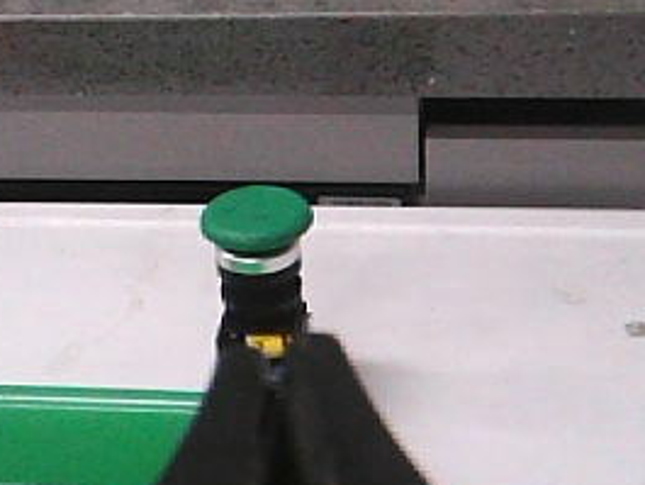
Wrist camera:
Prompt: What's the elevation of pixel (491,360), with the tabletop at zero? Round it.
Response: ~0.00 meters.

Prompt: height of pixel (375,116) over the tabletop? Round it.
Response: ~0.04 meters.

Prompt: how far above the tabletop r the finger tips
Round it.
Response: ~0.20 meters.

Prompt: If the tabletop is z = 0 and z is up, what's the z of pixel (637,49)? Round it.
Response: ~0.08 meters.

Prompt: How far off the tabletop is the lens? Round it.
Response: ~0.27 meters.

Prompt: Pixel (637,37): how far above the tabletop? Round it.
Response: ~0.09 meters.

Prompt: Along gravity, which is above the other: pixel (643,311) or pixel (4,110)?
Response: Pixel (4,110).

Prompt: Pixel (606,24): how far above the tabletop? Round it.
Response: ~0.09 meters.

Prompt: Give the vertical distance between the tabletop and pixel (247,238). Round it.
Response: ~0.08 meters.

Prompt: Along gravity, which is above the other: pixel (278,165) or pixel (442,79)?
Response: Pixel (442,79).

